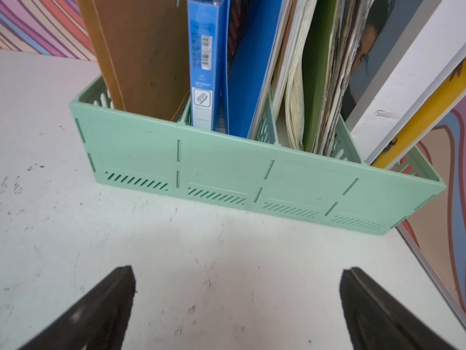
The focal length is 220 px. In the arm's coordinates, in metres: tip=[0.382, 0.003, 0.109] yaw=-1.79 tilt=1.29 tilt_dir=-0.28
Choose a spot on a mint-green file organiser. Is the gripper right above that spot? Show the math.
Mint-green file organiser: pixel (148, 154)
Where the gripper would land: (214, 331)
Offset right in the picture ≈ -0.077 m
Offset up in the picture ≈ 0.104 m
Picture right, in the arm's axes = (cos(yaw), sin(yaw)) = (cos(-1.79), sin(-1.79)) = (-0.217, -0.976)
Picture up, in the arm's axes = (-sin(yaw), cos(yaw)) = (0.976, -0.217)
Move = offset right × picture right + offset up × picture up = -0.077 × (-0.217, -0.976) + 0.104 × (0.976, -0.217) = (0.118, 0.053) m
Target = tip + move = (0.382, 0.003) + (0.118, 0.053) = (0.500, 0.056) m
Distance to move = √(0.118² + 0.053²) = 0.129 m
Lined up (within 0.02 m)? 0.129 ≥ 0.02, so no
